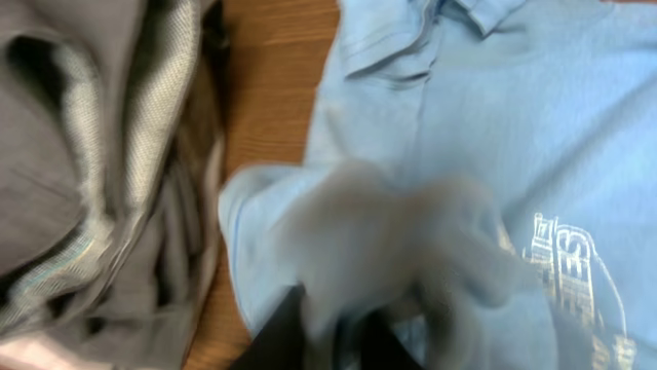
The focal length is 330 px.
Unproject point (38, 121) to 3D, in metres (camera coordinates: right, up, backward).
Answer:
(-0.157, 0.035, -0.178)

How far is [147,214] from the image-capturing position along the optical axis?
185 mm

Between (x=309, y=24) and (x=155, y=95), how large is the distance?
0.118 meters

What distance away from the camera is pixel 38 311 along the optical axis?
0.579 ft

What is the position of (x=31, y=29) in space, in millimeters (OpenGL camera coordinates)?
(-119, 63, -132)

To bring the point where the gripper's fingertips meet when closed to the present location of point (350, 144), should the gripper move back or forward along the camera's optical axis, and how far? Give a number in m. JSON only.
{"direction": "forward", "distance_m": 0.106}

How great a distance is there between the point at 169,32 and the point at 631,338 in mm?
259

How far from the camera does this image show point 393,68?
0.200 meters

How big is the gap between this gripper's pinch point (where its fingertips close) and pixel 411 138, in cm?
12.7

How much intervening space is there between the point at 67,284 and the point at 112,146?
0.086 metres

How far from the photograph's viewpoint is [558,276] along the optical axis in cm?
16.2

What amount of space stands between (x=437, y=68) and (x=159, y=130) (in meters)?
0.160

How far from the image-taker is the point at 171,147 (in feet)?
0.623

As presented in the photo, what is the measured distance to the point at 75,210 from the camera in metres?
0.196

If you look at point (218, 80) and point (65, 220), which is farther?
point (218, 80)

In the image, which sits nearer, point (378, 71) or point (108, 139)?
point (108, 139)

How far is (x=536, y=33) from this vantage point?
18.2cm

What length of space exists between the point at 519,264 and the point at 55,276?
24.9cm

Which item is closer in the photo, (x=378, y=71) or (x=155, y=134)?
(x=155, y=134)

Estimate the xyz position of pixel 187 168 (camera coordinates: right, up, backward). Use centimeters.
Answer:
(-8.8, 1.1, -20.7)

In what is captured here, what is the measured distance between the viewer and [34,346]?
0.208 m

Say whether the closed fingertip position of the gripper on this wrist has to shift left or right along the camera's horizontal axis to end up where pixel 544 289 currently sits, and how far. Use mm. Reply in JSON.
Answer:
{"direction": "right", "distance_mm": 106}

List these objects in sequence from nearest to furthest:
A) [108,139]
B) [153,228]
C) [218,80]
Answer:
[108,139], [153,228], [218,80]

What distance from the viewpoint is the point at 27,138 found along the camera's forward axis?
0.623 ft

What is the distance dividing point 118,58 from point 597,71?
0.771 feet

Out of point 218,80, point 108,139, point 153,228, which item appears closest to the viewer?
point 108,139

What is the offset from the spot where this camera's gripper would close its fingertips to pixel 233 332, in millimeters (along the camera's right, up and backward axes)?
(-64, -65, -129)
